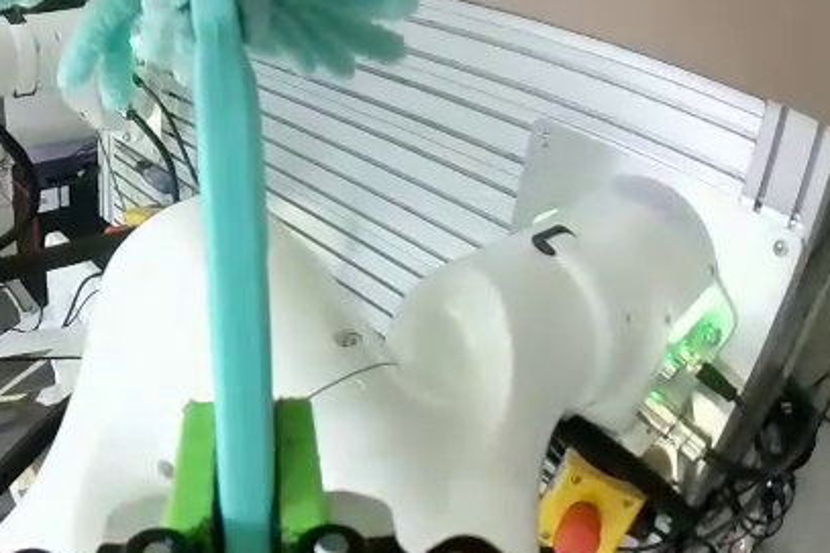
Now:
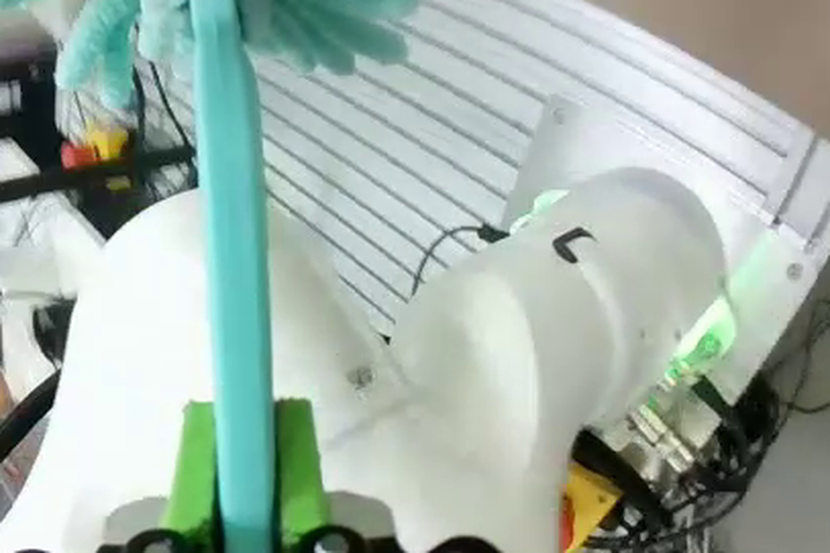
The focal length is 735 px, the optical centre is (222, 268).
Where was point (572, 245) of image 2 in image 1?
[551, 241]
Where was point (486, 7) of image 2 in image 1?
[470, 49]
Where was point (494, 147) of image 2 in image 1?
[493, 180]
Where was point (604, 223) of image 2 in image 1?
[583, 220]
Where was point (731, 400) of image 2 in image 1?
[740, 388]
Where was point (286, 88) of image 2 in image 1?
[304, 152]
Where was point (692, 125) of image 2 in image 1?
[667, 127]
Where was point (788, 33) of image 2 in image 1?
[712, 8]
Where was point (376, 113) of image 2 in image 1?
[385, 164]
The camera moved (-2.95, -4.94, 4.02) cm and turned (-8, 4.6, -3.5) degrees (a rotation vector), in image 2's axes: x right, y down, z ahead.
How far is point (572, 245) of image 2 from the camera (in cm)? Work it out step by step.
Same point in image 1: (551, 241)
Lens distortion: too large to triangulate
Depth by eye ≈ 36.6 cm
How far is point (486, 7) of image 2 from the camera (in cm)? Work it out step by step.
Same point in image 1: (470, 49)
Lens distortion: too large to triangulate
Depth by eye ≈ 53.3 cm
